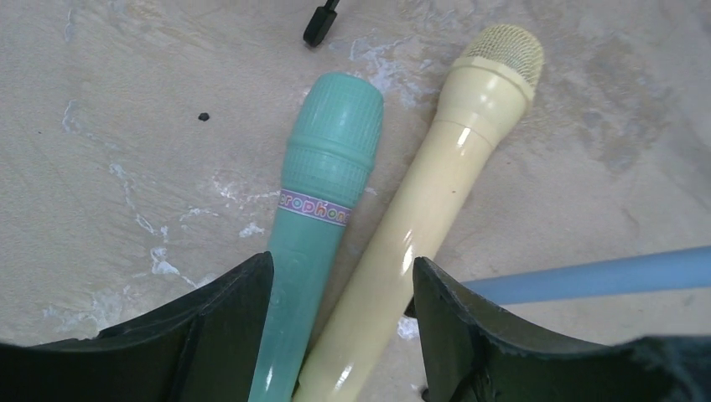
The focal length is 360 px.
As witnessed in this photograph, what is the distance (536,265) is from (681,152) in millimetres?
136

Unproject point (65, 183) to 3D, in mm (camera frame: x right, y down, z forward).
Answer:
(-152, -10, 185)

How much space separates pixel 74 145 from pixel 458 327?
209 millimetres

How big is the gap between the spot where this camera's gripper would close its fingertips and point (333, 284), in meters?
0.06

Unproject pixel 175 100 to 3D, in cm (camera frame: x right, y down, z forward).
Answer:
(-10.1, -5.6, 19.6)

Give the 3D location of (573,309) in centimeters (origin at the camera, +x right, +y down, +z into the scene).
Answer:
(13.5, 6.8, 22.7)

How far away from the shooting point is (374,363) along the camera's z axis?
0.590ft

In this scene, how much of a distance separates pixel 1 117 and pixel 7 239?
2.45 inches

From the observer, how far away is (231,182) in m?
0.20

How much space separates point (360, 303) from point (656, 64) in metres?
0.26

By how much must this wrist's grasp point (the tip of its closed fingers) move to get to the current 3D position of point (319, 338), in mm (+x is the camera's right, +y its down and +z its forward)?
(-13, 44, 33)

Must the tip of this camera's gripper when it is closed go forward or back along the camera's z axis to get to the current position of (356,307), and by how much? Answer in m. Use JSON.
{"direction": "forward", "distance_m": 0.026}

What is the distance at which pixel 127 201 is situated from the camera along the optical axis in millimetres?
189

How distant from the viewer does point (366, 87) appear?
6.92 inches

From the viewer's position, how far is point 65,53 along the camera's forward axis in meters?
0.19

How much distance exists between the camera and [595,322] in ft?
0.75

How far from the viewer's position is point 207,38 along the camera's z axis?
7.91 inches

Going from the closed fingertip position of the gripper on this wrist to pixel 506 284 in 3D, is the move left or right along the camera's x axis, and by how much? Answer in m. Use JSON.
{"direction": "right", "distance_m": 0.072}

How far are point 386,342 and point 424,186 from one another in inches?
3.18

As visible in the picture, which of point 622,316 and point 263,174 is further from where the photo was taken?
point 622,316

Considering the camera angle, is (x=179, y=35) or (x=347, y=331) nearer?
(x=347, y=331)

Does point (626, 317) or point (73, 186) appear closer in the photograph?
point (73, 186)

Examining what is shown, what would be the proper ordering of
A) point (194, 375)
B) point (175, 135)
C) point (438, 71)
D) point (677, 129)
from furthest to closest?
point (677, 129) > point (438, 71) > point (175, 135) > point (194, 375)

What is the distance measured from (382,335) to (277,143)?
117 mm

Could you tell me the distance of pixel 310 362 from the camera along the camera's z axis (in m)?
0.18

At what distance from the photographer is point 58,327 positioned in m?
0.18

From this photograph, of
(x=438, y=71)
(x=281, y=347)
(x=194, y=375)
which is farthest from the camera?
(x=438, y=71)
